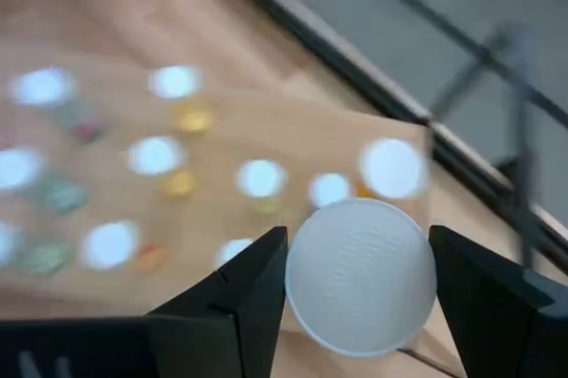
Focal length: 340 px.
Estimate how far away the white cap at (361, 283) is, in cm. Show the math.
Real size ≈ 4.3 cm
Endpoints: (361, 198), (361, 356)
Size in pixels = 356 - 198 = 158 px
Depth = focal length × real size / size in pixels = 340 × 4.3 / 158 = 9.3 cm
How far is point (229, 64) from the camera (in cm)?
36.6
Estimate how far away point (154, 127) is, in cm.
28.6
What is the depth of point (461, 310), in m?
0.088
